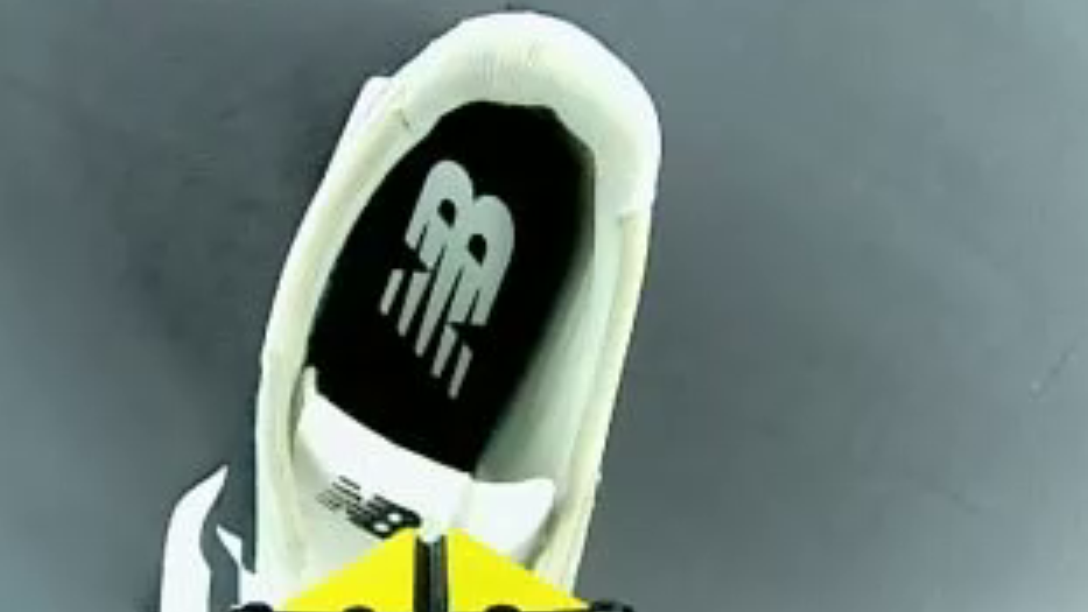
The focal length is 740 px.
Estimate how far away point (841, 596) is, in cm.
24.5
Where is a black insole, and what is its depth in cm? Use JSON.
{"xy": [446, 288], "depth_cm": 19.5}
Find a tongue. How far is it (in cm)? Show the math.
Pixel: (365, 480)
Endpoints: (296, 438), (529, 544)
Apparent span = √((529 − 296)² + (544 − 438)²) = 256 px
Real span ≈ 4.8 cm
Depth = focal length × real span / apparent span = 740 × 4.8 / 256 = 13.9 cm
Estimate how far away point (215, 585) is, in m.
0.232
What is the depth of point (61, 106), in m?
0.230
